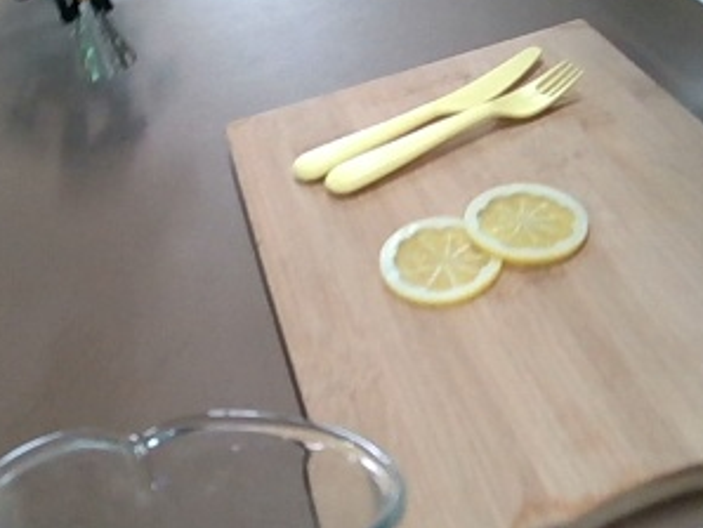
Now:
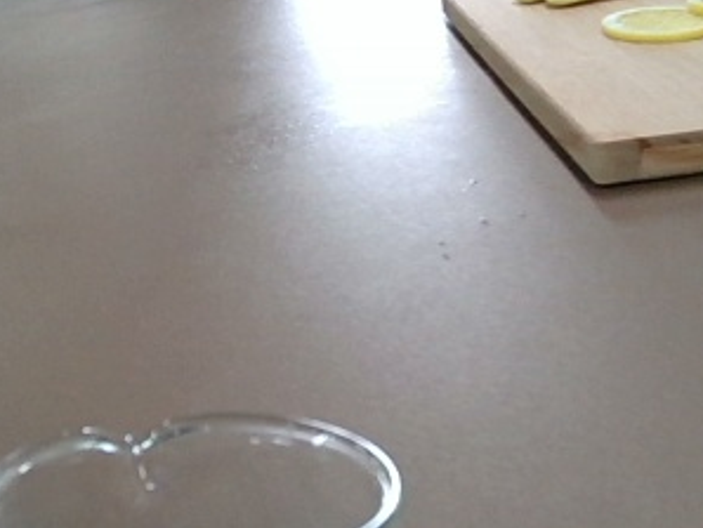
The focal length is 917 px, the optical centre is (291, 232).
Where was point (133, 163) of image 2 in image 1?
out of view
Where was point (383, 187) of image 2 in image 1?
out of view
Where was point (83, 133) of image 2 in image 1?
out of view
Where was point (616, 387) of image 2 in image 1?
out of view
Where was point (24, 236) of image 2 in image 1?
out of view
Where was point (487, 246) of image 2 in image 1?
out of view
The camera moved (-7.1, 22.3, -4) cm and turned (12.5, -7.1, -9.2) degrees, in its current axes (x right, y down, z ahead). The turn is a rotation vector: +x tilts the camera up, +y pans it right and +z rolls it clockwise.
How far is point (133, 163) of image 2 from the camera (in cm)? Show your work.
Same point in image 1: out of view, so can't triangulate
Depth ≈ 43.5 cm
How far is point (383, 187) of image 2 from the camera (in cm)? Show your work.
Same point in image 1: out of view, so can't triangulate
Depth ≈ 35.9 cm
